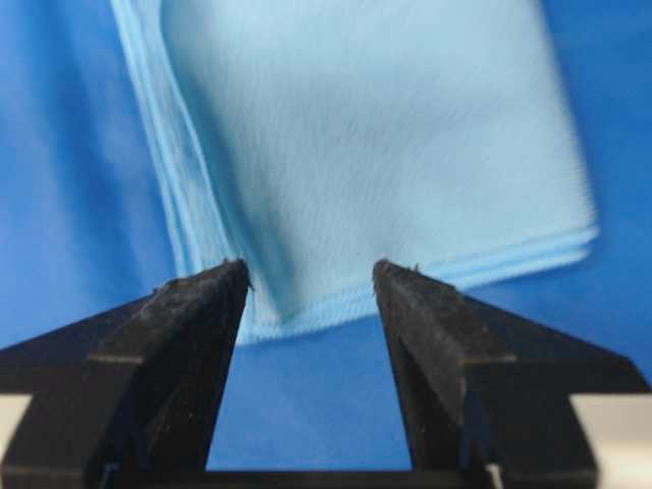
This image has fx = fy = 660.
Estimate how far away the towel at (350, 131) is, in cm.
24.2
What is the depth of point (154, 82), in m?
0.240
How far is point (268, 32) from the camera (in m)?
0.236
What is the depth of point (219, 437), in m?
0.252
